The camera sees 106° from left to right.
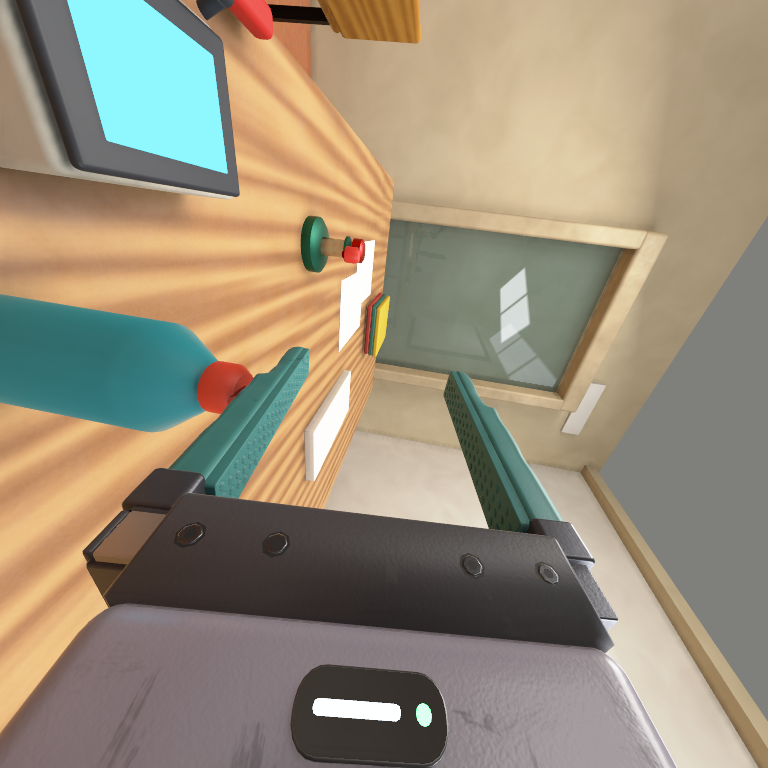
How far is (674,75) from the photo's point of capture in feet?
5.774

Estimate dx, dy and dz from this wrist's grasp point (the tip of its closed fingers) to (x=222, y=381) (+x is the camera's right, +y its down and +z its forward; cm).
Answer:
(-7.6, 0.6, -2.8)

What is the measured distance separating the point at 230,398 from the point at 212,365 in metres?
0.021

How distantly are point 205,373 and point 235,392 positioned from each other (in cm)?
1.7

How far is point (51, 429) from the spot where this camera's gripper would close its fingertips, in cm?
25.7

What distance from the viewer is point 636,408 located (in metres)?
2.783

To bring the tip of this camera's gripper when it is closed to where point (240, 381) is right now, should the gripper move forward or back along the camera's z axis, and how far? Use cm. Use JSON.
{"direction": "back", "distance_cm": 2.1}

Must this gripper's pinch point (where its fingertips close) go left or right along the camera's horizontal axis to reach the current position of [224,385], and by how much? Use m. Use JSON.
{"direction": "left", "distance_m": 0.075}

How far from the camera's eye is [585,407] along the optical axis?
282.7cm

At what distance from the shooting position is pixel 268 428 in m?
0.109

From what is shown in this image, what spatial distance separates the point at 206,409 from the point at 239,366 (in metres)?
0.027

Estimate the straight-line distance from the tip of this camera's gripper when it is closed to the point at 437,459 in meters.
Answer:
3.162

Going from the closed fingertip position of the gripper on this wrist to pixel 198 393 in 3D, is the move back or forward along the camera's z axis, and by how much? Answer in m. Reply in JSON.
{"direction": "back", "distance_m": 0.027}

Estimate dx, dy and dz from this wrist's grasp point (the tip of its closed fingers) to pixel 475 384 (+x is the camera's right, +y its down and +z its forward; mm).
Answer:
(880, 12, 2578)

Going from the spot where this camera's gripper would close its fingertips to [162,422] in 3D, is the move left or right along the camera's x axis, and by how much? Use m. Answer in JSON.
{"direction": "left", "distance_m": 0.110}

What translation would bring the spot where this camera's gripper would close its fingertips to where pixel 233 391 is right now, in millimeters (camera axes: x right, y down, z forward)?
(-72, 10, -25)

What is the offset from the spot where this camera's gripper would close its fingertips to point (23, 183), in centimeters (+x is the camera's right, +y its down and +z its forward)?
(-22.4, -11.9, 1.2)

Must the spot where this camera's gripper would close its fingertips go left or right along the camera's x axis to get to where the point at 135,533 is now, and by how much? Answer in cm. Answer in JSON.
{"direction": "left", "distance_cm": 4.7}

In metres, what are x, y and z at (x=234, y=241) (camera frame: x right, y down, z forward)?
(-0.199, -0.190, 0.381)

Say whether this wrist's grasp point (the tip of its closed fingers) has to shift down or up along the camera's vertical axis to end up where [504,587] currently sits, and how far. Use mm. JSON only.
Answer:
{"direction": "down", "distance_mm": 44}
